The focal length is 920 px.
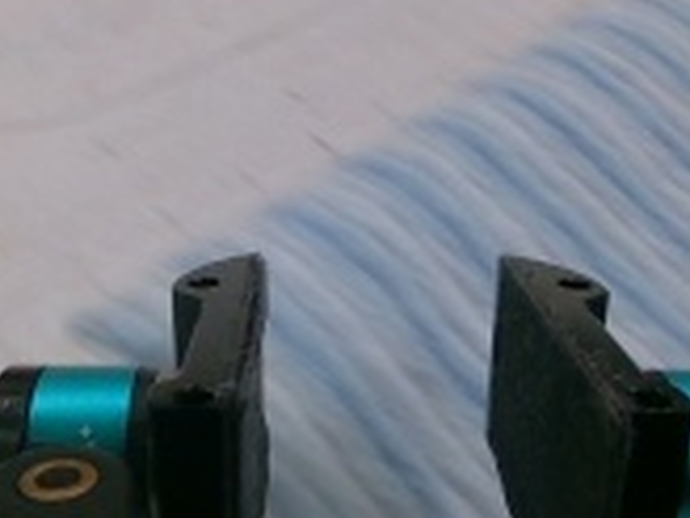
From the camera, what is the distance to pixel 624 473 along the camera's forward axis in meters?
0.07

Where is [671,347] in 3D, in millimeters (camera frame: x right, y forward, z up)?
(61, 175, -17)

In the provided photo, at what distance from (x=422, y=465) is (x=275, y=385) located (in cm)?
2.7

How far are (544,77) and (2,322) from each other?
0.463 feet

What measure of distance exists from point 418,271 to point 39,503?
11.7cm

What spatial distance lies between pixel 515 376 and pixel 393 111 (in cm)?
11.4

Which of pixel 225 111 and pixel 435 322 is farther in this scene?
pixel 225 111

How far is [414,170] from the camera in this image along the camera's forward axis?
7.62 inches

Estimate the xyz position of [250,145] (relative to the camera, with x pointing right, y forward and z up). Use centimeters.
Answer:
(-2.0, 18.9, 2.3)

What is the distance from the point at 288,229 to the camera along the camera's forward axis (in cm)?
17.5

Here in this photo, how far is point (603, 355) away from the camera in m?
0.08

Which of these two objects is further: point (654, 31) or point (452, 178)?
point (654, 31)

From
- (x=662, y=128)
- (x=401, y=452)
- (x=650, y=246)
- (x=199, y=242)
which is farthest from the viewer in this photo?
(x=662, y=128)

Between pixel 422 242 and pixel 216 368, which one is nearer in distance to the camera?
pixel 216 368

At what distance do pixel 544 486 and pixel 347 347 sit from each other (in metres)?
0.07

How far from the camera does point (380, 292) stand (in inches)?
6.67

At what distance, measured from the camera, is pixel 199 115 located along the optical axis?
19.1 cm

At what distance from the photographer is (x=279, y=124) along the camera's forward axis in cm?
19.4

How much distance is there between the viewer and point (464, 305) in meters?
0.17

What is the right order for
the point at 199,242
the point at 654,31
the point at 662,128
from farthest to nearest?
the point at 654,31 → the point at 662,128 → the point at 199,242

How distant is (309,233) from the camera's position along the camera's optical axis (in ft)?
0.57

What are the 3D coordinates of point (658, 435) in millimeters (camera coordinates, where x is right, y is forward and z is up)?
(25, 75, -14)
